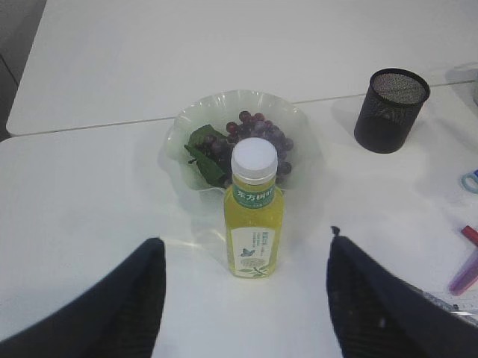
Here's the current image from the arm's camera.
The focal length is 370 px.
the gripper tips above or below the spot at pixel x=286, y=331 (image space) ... above
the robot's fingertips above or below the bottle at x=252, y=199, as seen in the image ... below
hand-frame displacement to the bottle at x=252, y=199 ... right by 0.9 cm, then down by 7.5 cm, then forward by 20.0 cm
